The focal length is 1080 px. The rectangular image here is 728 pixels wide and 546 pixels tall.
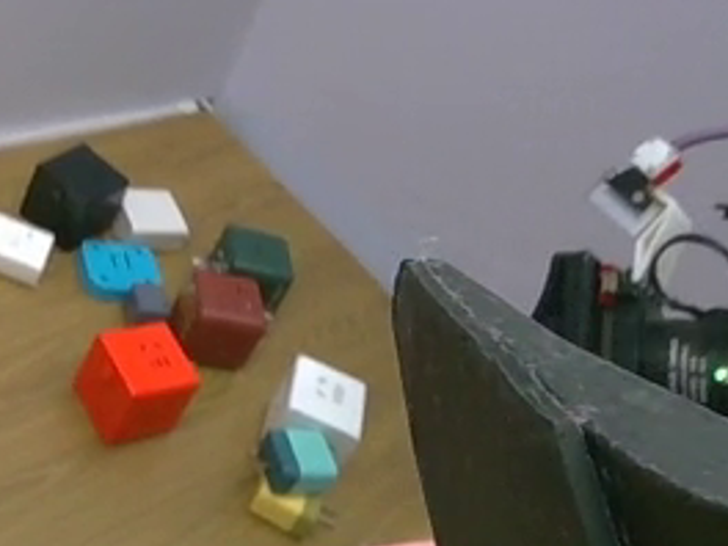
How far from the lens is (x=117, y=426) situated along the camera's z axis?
749 mm

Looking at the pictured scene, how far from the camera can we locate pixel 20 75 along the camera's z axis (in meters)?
0.914

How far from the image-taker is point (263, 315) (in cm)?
85.5

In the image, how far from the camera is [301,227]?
107.1cm

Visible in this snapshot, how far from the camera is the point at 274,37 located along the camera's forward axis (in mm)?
1118

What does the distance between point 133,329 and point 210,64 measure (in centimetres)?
44.7

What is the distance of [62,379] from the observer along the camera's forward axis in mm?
785

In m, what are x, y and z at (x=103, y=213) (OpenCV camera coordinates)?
(-0.218, -0.049, 0.884)

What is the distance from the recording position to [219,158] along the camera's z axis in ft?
3.589

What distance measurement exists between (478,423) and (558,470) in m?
0.023

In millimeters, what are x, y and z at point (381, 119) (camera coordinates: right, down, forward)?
(16, -151, 1067)

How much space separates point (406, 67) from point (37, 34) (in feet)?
1.155

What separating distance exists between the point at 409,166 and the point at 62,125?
0.338 metres

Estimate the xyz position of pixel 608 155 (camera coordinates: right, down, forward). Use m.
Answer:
(0.201, -0.101, 0.944)

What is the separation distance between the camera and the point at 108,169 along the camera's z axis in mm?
891

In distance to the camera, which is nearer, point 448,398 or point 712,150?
point 448,398

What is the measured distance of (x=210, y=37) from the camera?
1093mm

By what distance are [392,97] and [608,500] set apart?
0.986m

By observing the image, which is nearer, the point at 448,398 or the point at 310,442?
the point at 448,398

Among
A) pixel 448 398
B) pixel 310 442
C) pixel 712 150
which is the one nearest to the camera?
pixel 448 398

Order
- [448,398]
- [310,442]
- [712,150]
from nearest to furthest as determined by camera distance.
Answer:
[448,398], [310,442], [712,150]

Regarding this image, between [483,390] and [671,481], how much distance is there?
3.7 centimetres
